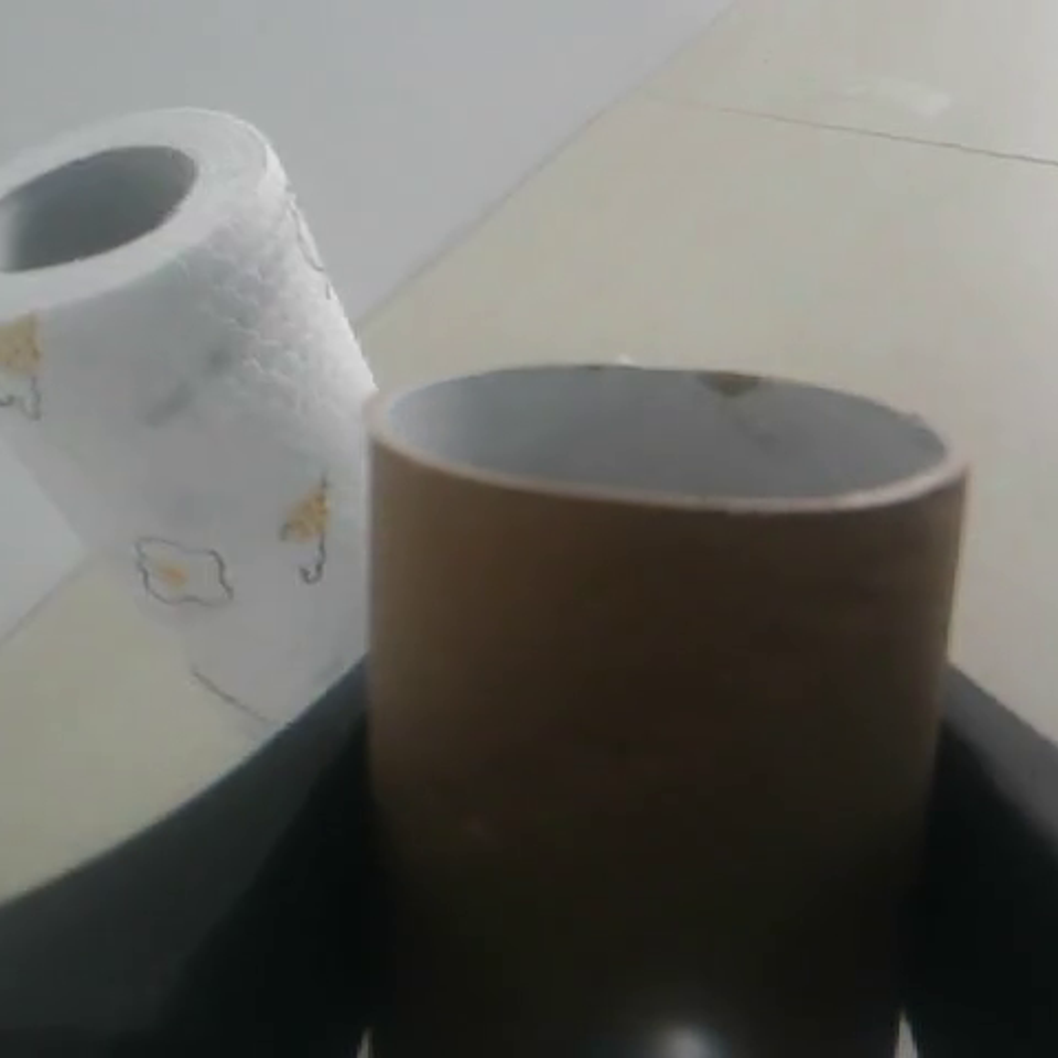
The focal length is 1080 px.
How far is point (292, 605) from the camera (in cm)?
27.0
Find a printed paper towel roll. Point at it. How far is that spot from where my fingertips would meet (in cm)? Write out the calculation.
Where the fingertips would meet: at (654, 769), depth ≈ 12.0 cm
Printed paper towel roll: at (142, 318), depth ≈ 21.6 cm
Forward = object depth − fingertip depth = 21.6 − 12.0 = 9.6 cm
Right of the fingertips ≈ -10.0 cm
Down from the fingertips ≈ -6.4 cm
Total distance = √(forward² + right² + down²) = √(9.6² + (-10.0)² + (-6.4)²) = 15.3 cm
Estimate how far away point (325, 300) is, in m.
0.26
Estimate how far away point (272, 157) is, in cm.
24.4
